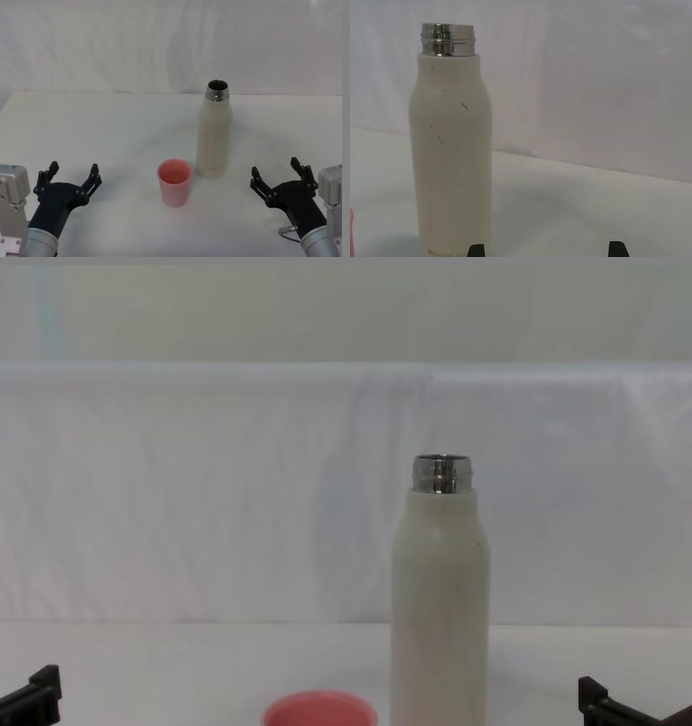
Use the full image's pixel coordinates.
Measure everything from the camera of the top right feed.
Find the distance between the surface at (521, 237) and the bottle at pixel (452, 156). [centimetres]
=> Looks like 16.6 cm.
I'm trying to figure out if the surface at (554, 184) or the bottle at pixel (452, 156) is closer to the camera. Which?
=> The nearer one is the bottle at pixel (452, 156).
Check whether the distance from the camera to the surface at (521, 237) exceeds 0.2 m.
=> yes
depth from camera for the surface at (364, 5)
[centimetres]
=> Around 60.3 cm.
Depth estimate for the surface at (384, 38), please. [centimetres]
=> Looks like 61.1 cm.
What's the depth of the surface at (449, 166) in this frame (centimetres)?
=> The surface at (449, 166) sits about 25.4 cm away.
